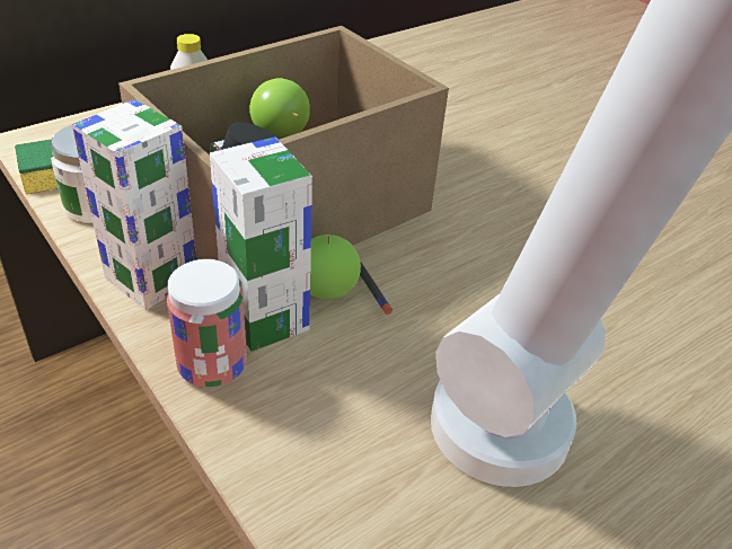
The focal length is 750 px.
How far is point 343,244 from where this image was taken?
0.79 m

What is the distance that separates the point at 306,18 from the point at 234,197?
35.74 inches

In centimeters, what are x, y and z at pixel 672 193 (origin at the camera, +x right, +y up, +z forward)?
(18.2, 4.8, 44.6)

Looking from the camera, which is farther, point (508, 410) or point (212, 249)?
point (212, 249)

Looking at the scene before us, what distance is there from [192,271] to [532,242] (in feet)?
1.01

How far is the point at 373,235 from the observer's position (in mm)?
899

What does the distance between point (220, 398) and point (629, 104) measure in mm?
452

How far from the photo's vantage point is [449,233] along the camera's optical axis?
2.993ft

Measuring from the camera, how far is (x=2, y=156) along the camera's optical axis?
98.2 cm

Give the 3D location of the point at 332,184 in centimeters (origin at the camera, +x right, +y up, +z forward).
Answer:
(-3.6, 9.7, 80.1)

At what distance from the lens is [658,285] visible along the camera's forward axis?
0.86 meters

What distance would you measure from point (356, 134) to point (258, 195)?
0.19 metres

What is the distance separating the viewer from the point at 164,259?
2.511 feet

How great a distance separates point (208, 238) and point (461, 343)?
304 mm

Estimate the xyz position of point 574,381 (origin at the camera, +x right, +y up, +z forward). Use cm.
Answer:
(16.9, -8.7, 61.3)

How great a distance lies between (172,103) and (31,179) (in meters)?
0.22

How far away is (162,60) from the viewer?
1309 mm

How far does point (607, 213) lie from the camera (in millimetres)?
462

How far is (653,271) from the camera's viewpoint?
2.894 ft
